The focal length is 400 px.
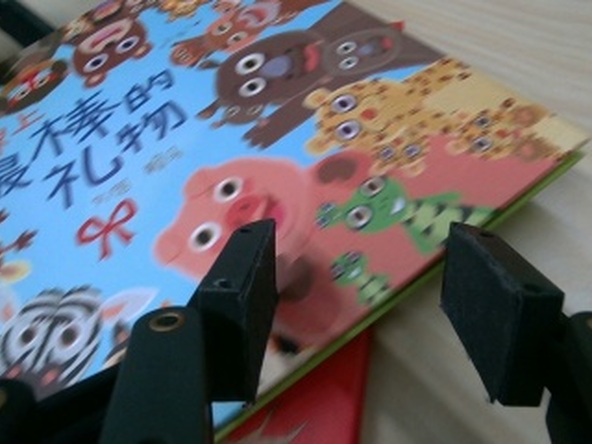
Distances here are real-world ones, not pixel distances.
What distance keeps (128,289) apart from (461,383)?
98 millimetres

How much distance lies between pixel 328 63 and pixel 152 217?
3.63 inches

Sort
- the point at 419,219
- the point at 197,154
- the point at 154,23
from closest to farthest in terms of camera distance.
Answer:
the point at 419,219 → the point at 197,154 → the point at 154,23

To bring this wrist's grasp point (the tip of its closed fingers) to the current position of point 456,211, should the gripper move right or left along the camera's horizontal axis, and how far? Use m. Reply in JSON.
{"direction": "right", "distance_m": 0.024}

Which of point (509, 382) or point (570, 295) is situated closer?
point (509, 382)

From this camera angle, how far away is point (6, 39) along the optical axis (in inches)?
11.63

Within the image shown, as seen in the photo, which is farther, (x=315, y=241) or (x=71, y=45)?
(x=71, y=45)

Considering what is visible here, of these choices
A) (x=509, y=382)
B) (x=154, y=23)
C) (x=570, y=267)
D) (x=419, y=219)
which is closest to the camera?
(x=509, y=382)

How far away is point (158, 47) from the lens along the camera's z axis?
198mm

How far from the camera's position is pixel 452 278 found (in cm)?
8.8

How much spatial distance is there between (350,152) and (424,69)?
49mm

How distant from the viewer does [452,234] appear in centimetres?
8.7

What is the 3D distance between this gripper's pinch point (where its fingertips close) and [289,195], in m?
0.025

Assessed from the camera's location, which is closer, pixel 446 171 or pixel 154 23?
pixel 446 171

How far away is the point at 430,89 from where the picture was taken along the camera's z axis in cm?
13.5

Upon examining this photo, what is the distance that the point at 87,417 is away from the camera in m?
0.062

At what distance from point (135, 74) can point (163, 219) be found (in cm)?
9.5

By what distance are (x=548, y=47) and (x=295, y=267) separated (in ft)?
0.497

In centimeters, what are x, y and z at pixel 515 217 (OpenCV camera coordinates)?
(7.5, -0.2, 13.3)

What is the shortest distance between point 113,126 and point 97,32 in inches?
3.22

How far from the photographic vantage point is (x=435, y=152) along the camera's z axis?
0.372 feet

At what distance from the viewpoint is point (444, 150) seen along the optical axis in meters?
0.113

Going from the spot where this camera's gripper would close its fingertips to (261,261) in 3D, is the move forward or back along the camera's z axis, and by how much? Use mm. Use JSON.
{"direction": "back", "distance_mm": 29}

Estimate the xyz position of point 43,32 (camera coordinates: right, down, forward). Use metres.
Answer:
(-0.156, -0.118, 0.258)

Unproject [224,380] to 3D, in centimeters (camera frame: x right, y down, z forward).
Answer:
(-1.3, 2.8, 7.2)

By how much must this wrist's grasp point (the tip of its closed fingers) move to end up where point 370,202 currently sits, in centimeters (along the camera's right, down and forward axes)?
(0.4, -1.2, -0.4)

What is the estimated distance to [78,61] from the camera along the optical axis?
21.1 centimetres
